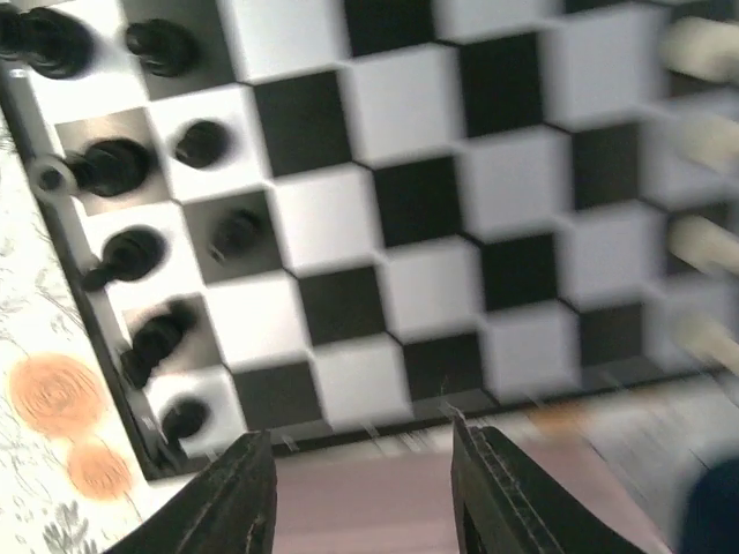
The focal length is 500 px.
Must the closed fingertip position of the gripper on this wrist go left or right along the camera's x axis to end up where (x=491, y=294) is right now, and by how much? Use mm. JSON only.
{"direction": "right", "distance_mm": 43}

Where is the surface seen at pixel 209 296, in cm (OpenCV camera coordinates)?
(-5.6, 0.7, 17.4)

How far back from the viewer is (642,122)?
0.531 ft

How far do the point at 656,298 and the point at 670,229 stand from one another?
2.6 centimetres

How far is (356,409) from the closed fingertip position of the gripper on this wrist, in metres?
0.10

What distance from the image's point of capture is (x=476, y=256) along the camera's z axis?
0.17 metres

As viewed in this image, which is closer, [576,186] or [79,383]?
[576,186]

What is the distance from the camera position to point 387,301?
0.18 m

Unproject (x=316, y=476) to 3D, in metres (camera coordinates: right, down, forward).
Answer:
(-0.022, 0.084, 0.208)

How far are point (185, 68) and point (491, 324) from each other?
133 mm

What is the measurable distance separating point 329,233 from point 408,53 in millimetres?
62

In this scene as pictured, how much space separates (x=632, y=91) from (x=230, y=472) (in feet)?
0.53

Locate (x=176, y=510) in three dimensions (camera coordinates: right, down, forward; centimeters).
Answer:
(-2.5, 3.0, 6.3)

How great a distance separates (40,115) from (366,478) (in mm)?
177

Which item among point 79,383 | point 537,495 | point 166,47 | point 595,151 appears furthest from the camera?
point 79,383

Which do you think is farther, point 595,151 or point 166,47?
point 595,151

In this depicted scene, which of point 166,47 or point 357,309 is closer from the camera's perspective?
point 166,47

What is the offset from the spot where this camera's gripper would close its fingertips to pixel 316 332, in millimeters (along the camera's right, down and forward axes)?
(-20, -14, 85)

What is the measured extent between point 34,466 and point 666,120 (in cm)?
28.2

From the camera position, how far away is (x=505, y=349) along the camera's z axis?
18.6cm

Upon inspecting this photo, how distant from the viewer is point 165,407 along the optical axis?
18.6 centimetres

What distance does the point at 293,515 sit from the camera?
18.8cm

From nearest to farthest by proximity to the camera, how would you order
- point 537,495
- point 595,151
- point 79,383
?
1. point 537,495
2. point 595,151
3. point 79,383

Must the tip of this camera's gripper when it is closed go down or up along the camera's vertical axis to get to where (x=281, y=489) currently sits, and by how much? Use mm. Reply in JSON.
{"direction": "down", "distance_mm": 53}

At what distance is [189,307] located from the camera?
0.574 feet

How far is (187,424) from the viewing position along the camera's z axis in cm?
18.1

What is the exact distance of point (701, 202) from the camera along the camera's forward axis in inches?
6.72
